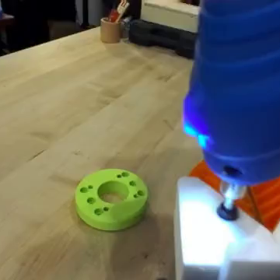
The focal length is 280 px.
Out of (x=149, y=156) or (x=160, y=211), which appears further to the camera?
(x=149, y=156)

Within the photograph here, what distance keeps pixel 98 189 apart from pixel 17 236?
0.097m

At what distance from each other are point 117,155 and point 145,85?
265 millimetres

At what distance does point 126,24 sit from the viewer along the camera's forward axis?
0.905m

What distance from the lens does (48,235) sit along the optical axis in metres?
0.314

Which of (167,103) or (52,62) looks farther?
(52,62)

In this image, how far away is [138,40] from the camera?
873mm

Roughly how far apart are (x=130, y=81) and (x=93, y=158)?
283 mm

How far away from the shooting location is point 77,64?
707 millimetres

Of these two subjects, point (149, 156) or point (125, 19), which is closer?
point (149, 156)

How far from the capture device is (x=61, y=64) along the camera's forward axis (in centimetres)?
69.6

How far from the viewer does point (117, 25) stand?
0.851 m

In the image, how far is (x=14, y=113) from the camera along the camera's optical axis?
505 millimetres

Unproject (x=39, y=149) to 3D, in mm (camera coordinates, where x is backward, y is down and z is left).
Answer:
(-432, 13, 147)

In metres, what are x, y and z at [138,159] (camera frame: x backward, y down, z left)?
(-0.430, 0.030, 0.001)

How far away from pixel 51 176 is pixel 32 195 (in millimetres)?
38

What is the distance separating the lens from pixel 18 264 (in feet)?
0.939

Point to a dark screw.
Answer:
[227, 210]
